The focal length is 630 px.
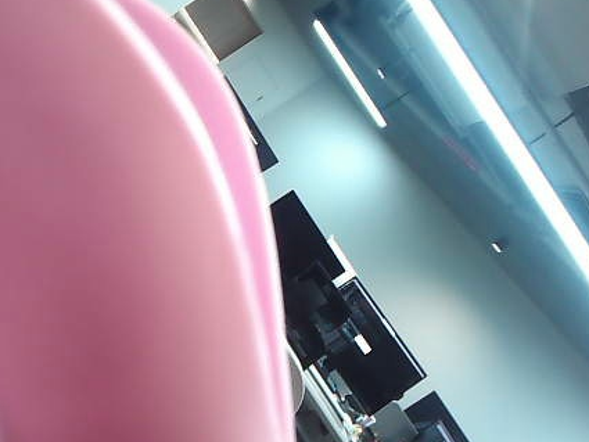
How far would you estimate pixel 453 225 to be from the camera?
536.8 centimetres

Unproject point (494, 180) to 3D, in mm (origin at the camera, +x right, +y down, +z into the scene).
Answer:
(1597, -327, 5191)

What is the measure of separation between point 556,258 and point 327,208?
5.954 feet

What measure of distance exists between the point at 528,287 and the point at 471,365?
2.519ft

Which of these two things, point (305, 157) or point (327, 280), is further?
point (305, 157)

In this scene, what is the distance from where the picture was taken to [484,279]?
5218mm

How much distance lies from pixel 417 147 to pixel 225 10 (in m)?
2.205

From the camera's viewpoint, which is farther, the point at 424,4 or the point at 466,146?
the point at 466,146

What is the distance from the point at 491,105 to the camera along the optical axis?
3.827 m

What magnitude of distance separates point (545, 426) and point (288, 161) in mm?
2855

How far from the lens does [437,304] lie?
516.7 centimetres

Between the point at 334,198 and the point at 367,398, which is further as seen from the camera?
the point at 334,198

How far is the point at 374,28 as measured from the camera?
5.503 metres

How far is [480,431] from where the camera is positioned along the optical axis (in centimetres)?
482.0

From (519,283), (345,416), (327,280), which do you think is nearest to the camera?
(327,280)

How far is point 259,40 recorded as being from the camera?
5.838m

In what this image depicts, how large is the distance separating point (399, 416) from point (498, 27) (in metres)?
2.315

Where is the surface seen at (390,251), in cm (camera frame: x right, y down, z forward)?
(79.1, 25.1, 532.8)

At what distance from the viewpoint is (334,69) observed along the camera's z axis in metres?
5.785

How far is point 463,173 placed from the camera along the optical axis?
212.45 inches

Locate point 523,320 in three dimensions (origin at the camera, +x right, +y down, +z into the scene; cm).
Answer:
(176.3, 76.7, 508.8)

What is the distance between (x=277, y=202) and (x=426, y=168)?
241.9 centimetres

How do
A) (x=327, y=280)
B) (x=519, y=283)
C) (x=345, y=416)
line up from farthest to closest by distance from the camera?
(x=519, y=283)
(x=345, y=416)
(x=327, y=280)
